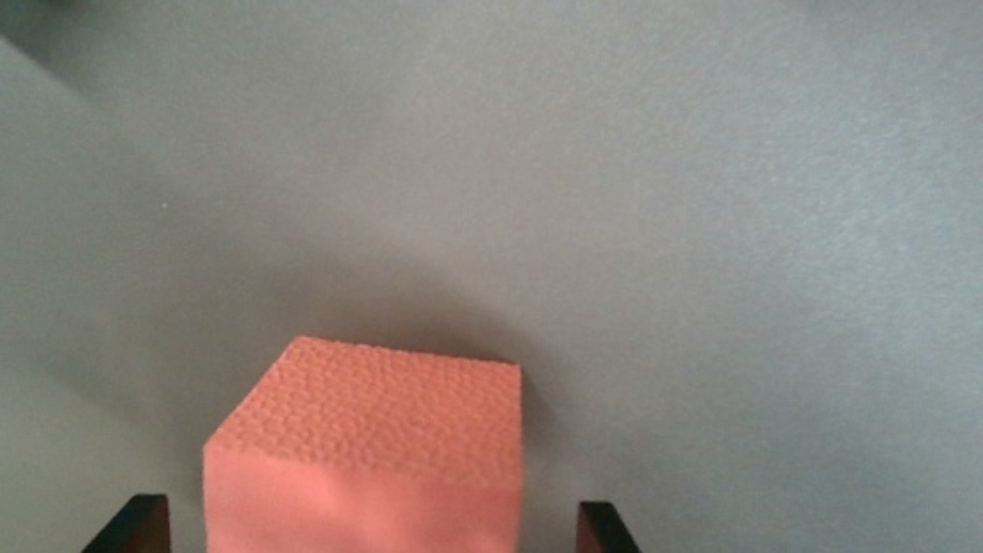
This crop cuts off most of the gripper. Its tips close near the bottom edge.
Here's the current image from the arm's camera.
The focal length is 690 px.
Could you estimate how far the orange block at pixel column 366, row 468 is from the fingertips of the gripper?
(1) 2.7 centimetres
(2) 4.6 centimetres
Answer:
2
